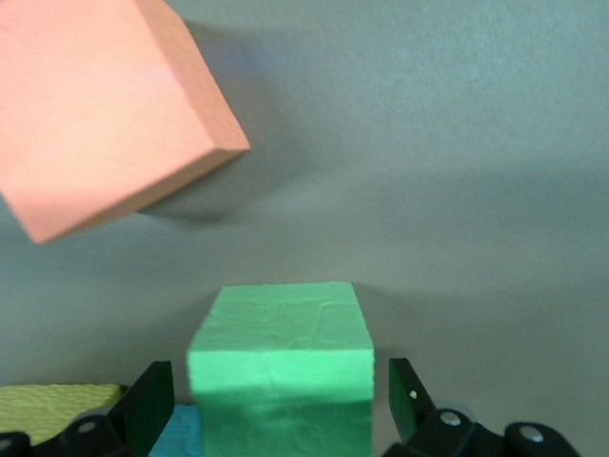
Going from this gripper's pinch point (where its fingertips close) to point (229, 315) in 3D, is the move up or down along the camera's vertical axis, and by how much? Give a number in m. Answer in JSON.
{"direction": "up", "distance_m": 0.028}

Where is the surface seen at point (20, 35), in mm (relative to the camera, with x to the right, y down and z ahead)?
(-74, -50, 95)

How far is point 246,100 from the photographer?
0.155 metres

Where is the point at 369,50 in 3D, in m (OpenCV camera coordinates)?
(0.026, -0.073, 0.150)

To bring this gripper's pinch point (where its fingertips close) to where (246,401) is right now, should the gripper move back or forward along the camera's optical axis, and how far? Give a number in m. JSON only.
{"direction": "back", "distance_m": 0.051}

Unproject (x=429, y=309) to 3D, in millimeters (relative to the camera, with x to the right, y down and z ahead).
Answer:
(58, 37, 172)

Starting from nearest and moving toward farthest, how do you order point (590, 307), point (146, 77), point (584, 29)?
point (146, 77)
point (584, 29)
point (590, 307)

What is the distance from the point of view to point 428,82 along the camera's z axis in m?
0.152

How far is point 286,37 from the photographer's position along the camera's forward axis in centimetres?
15.0

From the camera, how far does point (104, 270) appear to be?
0.172 meters

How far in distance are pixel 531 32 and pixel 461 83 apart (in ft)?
0.107

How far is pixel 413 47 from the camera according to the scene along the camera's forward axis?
0.149m

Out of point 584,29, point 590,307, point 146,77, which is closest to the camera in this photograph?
point 146,77

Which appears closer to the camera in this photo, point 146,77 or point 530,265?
point 146,77

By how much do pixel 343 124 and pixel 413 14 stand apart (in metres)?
0.051

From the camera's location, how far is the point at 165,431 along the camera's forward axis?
0.167 meters

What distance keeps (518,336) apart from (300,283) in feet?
0.350

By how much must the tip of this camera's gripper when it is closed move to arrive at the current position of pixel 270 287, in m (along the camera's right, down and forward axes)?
(-0.006, -0.034, 0.004)

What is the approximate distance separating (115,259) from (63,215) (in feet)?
0.233

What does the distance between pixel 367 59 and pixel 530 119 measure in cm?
7.3

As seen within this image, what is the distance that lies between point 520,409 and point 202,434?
0.156 meters

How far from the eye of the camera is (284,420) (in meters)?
0.113

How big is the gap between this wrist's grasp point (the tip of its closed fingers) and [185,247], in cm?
6.9

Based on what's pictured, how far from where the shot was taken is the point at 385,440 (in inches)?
7.35

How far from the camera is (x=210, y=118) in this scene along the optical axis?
11.3cm

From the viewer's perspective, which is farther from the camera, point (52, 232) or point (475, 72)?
point (475, 72)

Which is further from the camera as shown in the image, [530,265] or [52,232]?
[530,265]
